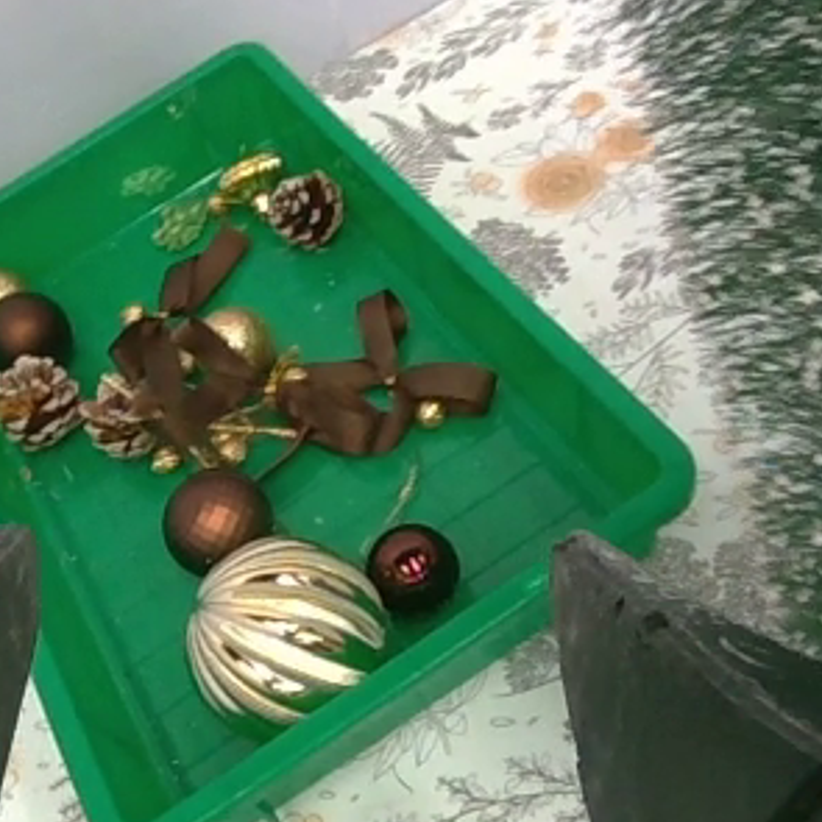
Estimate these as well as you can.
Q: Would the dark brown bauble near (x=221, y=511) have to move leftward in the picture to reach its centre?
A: No.
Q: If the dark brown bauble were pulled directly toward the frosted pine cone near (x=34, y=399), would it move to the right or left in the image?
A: Left.
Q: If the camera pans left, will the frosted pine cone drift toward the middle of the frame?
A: Yes.
